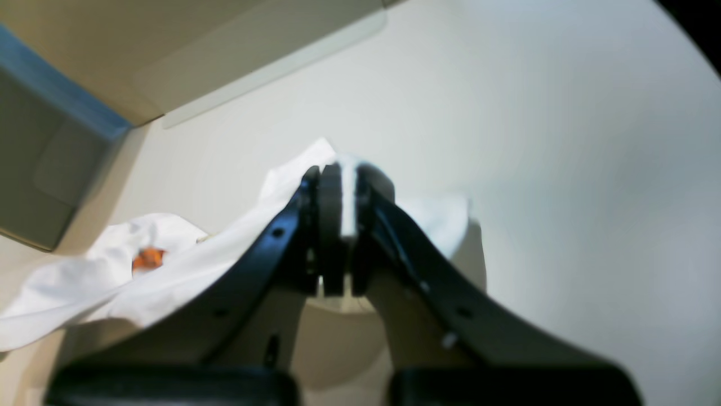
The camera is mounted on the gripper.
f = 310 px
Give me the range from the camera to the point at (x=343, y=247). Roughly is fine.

Approximately 0.09 m.

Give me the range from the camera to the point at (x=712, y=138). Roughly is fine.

Approximately 0.27 m.

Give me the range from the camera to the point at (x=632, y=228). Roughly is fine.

Approximately 0.25 m.

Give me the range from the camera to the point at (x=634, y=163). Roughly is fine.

Approximately 0.28 m.

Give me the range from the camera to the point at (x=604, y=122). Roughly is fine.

Approximately 0.31 m.

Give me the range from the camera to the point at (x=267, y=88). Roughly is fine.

Approximately 0.58 m.

